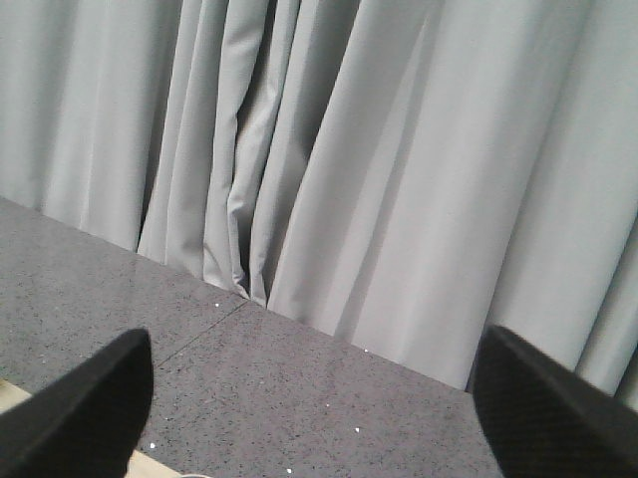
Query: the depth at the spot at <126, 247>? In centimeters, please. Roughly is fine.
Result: It's about 77 cm away.
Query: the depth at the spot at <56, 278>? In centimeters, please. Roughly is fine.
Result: It's about 63 cm away.
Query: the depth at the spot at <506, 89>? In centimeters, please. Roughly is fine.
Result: It's about 55 cm away.
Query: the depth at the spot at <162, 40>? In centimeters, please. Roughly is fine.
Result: It's about 70 cm away.
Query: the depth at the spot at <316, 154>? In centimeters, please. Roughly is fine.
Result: It's about 63 cm away.
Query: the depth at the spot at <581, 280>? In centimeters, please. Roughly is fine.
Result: It's about 56 cm away.
